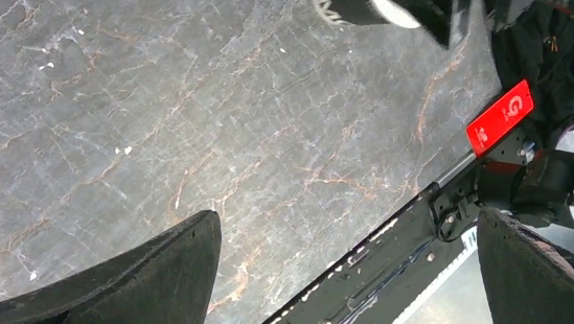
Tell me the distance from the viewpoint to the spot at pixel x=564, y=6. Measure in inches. approx. 9.6 in
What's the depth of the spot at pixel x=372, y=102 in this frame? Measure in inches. approx. 19.2 in
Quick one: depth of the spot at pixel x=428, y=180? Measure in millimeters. approx. 545 mm
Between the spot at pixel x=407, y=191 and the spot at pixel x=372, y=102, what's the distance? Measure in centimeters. approx. 11.9 cm
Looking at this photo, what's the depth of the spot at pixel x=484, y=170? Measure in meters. approx. 0.565 m
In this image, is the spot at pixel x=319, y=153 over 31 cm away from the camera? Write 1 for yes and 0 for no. 1
